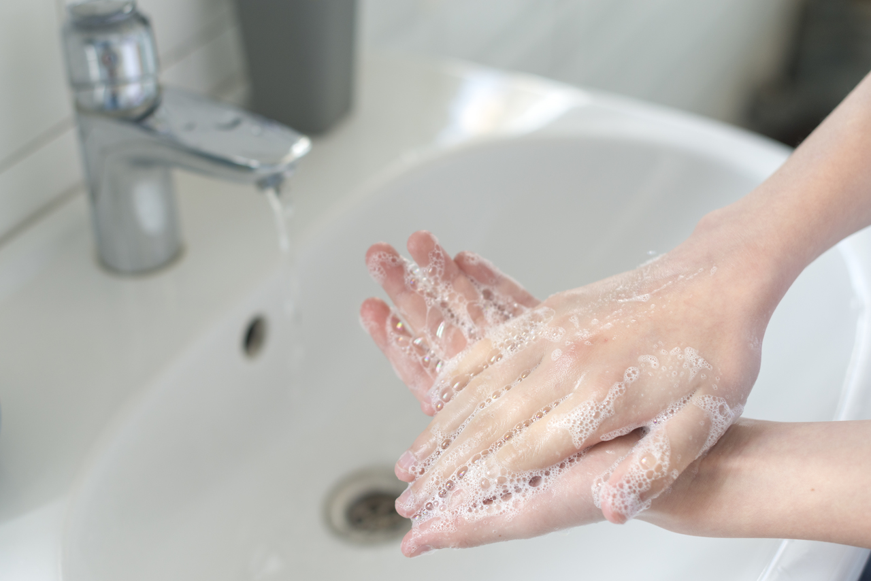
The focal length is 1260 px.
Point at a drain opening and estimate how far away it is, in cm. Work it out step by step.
Location: (367, 507)
Edge pixels: (326, 519), (404, 488)
Apparent size = √((404 - 326)² + (519 - 488)²) = 84 px
Actual size ≈ 4.8 cm
Depth = focal length × actual size / apparent size = 1260 × 4.8 / 84 = 72.0 cm
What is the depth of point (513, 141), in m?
0.822
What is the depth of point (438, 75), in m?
0.914
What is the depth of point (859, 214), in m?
0.637
